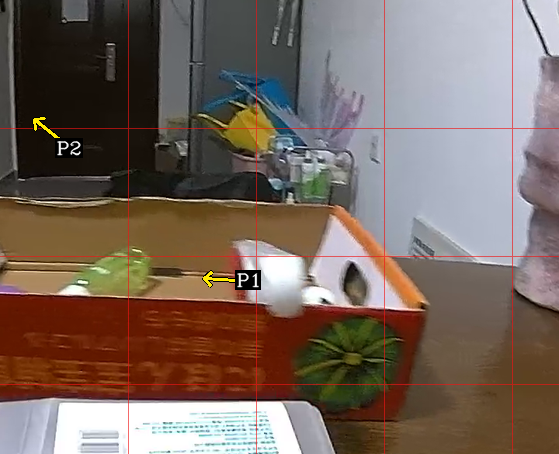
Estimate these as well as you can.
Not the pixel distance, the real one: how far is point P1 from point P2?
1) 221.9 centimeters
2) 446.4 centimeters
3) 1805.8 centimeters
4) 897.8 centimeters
2) 446.4 centimeters
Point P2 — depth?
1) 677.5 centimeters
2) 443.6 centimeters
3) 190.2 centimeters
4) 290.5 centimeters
2) 443.6 centimeters
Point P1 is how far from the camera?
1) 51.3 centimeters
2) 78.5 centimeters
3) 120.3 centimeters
1) 51.3 centimeters
